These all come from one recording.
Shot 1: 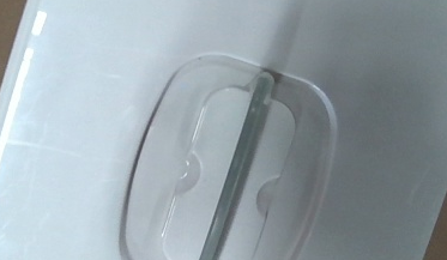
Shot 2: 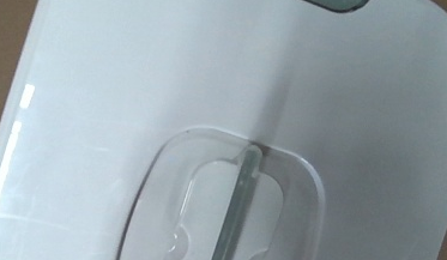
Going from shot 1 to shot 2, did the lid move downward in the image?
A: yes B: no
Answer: A
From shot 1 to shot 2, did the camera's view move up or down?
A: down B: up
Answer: B
